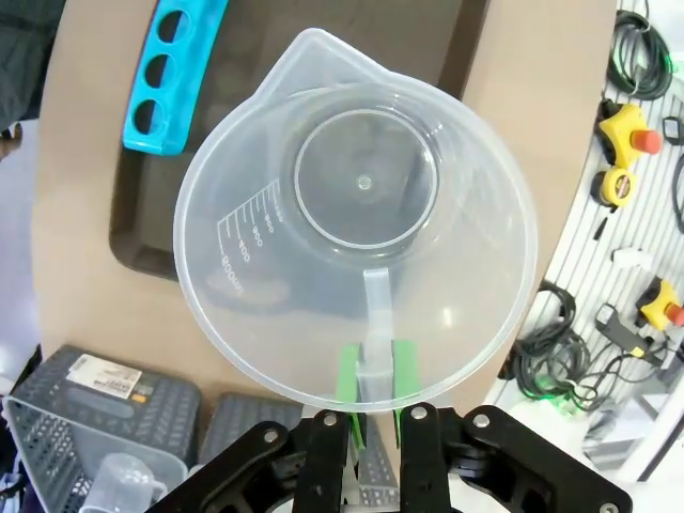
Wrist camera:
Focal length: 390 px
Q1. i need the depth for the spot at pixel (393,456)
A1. 50.6 cm

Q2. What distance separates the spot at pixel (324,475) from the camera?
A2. 8.2 cm

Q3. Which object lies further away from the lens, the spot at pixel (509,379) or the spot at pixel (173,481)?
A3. the spot at pixel (509,379)

